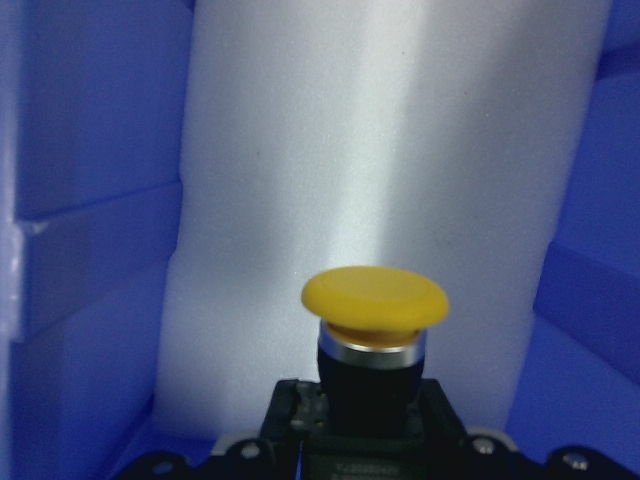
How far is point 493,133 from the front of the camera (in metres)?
0.216

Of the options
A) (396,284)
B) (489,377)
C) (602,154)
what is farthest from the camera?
(489,377)

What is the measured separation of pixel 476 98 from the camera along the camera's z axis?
21.3cm

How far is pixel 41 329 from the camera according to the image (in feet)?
0.437

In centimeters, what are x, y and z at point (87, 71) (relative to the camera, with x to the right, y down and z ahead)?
(-7.0, -4.8, 13.5)

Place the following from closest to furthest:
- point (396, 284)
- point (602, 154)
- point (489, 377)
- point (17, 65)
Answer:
point (17, 65) < point (396, 284) < point (602, 154) < point (489, 377)

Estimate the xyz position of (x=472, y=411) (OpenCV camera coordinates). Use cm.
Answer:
(7.7, 9.1, 24.2)

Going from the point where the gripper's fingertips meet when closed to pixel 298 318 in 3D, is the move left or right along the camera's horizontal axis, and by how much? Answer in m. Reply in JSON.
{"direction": "left", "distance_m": 0.025}

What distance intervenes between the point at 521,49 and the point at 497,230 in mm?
83

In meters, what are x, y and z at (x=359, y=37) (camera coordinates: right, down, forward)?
(0.015, -0.090, 0.209)

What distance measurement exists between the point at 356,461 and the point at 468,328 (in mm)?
128

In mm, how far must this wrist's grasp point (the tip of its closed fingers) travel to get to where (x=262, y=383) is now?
94

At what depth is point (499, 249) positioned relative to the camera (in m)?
0.225

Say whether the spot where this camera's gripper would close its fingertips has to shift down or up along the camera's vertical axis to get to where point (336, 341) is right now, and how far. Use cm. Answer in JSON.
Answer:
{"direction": "up", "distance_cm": 3.0}

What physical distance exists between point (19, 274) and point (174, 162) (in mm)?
102

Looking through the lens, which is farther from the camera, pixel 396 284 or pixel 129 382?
pixel 129 382

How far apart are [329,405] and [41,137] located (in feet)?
0.357

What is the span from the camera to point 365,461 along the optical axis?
0.405 ft

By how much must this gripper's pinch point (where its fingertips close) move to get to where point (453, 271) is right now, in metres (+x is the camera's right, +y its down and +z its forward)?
(0.052, -0.043, 0.068)

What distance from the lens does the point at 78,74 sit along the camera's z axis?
0.131m

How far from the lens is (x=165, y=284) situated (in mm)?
230

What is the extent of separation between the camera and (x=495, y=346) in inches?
9.23

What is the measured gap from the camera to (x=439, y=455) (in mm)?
121

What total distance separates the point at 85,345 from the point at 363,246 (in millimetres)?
126

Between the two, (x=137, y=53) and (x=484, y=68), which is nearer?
(x=137, y=53)
